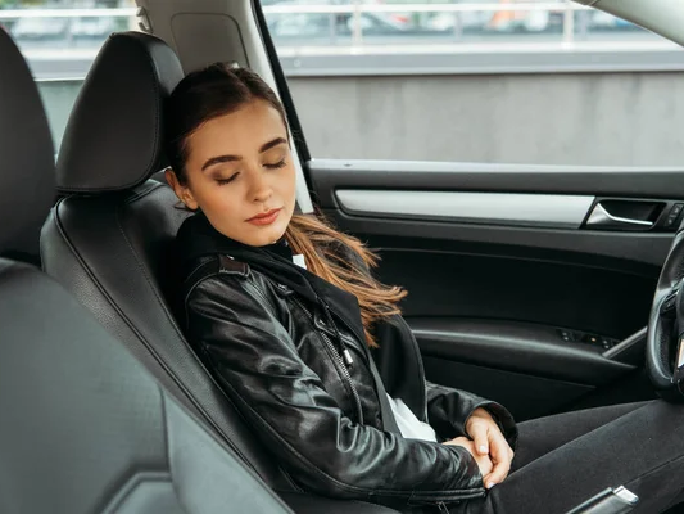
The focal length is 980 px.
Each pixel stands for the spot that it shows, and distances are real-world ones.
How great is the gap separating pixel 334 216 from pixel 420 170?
0.83 feet

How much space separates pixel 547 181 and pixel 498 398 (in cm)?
57

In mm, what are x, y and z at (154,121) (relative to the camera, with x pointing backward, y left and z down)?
(-1408, 268, -193)

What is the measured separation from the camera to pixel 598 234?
2390 millimetres

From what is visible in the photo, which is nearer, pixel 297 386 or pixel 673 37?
pixel 297 386

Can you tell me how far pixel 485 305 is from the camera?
248cm

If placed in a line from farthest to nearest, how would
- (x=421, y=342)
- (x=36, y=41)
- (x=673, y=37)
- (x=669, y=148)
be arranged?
(x=669, y=148), (x=36, y=41), (x=421, y=342), (x=673, y=37)

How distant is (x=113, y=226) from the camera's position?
1.46 m

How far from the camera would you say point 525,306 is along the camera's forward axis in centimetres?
246

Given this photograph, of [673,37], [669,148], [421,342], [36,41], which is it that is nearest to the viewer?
[673,37]

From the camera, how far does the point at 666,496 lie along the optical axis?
161 centimetres

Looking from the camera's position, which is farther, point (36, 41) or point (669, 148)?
point (669, 148)

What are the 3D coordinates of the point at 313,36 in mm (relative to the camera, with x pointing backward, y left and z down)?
(-6319, 181, -1414)

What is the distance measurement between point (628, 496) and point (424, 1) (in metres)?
5.54

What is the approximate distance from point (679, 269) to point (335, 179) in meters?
1.02

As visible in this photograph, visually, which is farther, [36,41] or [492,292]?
[36,41]

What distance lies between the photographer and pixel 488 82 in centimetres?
590

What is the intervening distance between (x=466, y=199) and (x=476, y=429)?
92 centimetres

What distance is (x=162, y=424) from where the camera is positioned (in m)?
1.04

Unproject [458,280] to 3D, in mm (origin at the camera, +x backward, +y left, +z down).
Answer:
(-2496, -297, 60)

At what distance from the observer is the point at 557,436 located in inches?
71.2

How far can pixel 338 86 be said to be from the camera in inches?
232

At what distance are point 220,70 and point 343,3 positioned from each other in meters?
5.13
